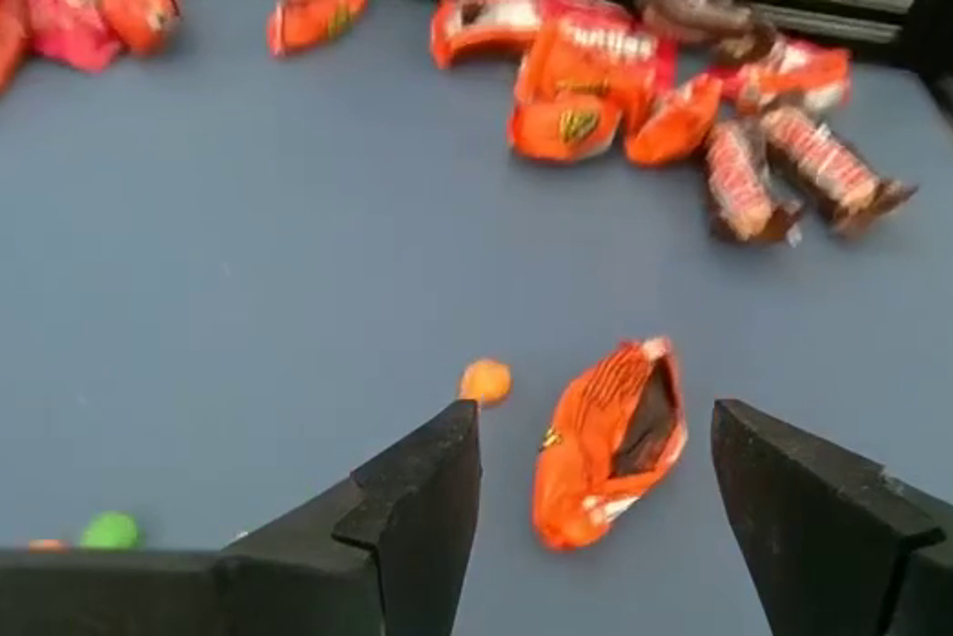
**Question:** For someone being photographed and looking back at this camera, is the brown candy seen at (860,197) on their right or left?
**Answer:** left

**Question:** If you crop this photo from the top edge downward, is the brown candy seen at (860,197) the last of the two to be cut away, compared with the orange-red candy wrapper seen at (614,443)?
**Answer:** no

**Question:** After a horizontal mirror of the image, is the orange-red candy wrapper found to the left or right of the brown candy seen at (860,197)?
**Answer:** right

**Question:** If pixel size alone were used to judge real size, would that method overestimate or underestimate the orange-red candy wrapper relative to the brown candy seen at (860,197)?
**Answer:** overestimate

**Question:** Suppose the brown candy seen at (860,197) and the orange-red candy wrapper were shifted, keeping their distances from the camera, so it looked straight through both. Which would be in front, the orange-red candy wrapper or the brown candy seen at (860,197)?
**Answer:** the orange-red candy wrapper

